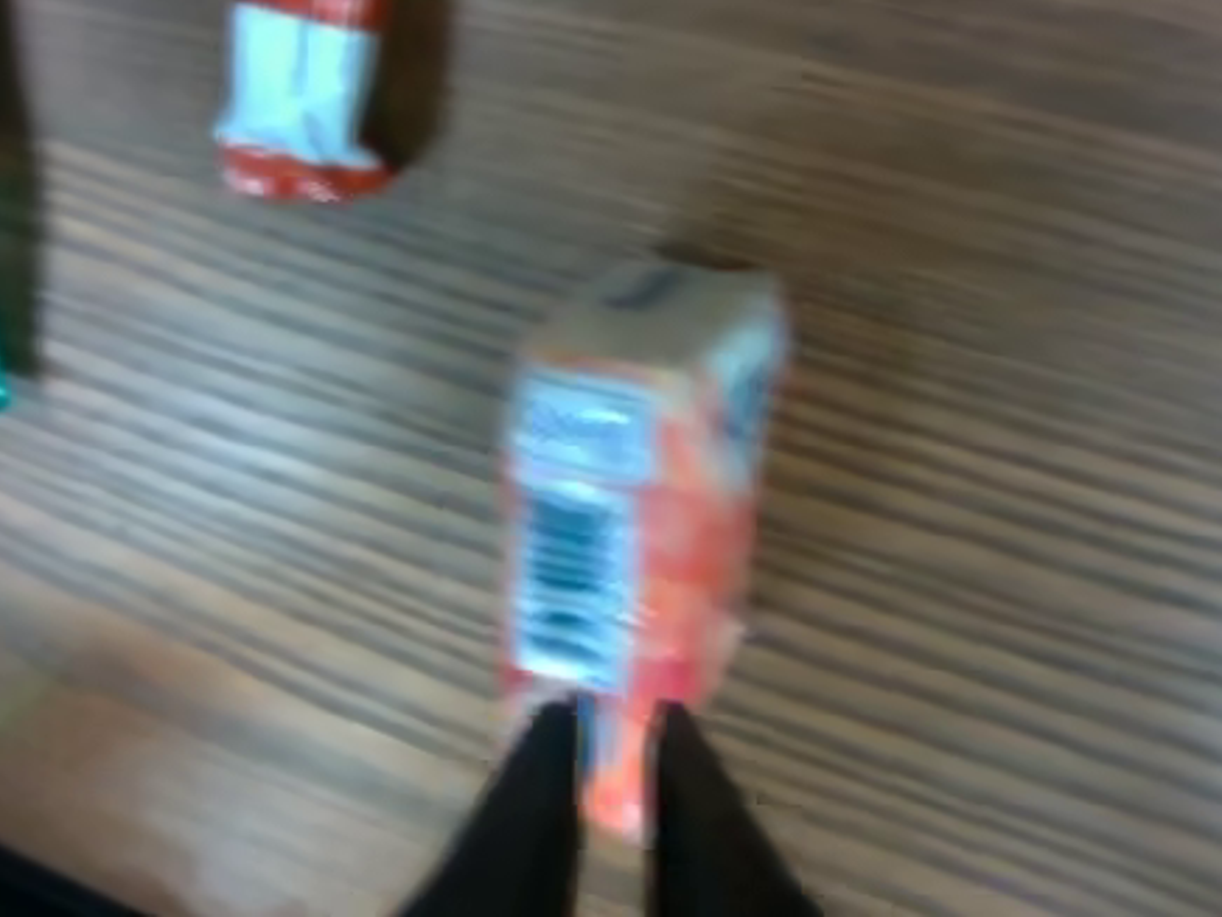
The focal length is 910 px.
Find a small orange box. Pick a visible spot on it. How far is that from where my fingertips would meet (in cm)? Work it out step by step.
Where the fingertips would meet: pixel (611, 744), depth ≈ 9.5 cm
Small orange box: pixel (651, 371), depth ≈ 10.7 cm
Ahead = object depth − fingertip depth = 10.7 − 9.5 = 1.2 cm
Right of the fingertips ≈ 0.5 cm
Down from the fingertips ≈ -3.9 cm
Total distance = √(ahead² + right² + down²) = √(1.2² + 0.5² + (-3.9)²) = 4.1 cm
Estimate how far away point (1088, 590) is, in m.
0.152
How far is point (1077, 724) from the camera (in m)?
0.161
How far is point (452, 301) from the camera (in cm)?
16.9
